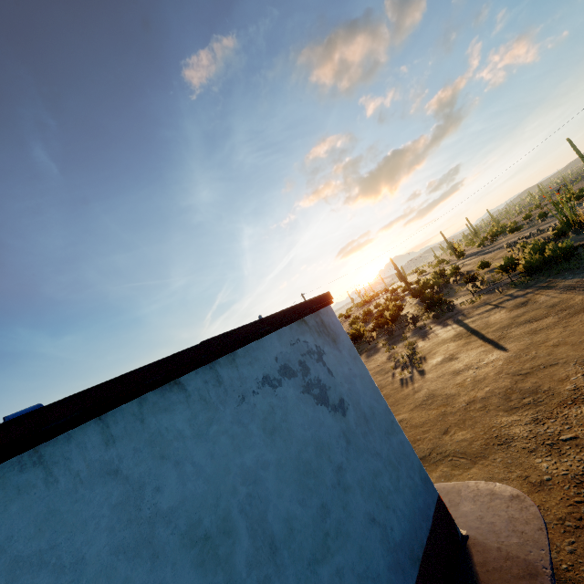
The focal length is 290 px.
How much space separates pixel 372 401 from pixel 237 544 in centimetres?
326

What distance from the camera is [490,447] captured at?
7.05 meters

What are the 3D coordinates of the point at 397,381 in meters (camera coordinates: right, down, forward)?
(5.48, 4.67, 15.19)

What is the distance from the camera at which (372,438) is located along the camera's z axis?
16.1 ft

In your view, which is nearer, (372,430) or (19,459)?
(19,459)

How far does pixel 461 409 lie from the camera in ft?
30.8

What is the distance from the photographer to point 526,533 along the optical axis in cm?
475

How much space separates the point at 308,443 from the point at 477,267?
1551 inches

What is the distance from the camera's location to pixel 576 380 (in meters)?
7.68

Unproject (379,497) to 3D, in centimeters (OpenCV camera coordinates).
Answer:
(131, 309, 439)

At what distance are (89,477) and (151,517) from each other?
639mm

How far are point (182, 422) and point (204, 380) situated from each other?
0.51 metres

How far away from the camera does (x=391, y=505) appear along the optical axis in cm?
448

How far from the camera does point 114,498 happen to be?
2.44m

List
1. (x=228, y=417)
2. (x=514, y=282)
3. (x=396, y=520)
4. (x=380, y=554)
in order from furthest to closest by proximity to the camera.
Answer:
(x=514, y=282)
(x=396, y=520)
(x=380, y=554)
(x=228, y=417)

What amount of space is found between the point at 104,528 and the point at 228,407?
1466 mm

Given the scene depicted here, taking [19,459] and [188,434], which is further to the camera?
[188,434]

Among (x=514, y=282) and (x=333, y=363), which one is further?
(x=514, y=282)

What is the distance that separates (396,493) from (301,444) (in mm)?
2084

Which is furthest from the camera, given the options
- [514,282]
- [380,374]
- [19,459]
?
[514,282]

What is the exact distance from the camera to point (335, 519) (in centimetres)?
372

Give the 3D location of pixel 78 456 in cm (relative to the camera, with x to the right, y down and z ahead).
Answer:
(-177, 136, 242)

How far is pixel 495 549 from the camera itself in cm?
475
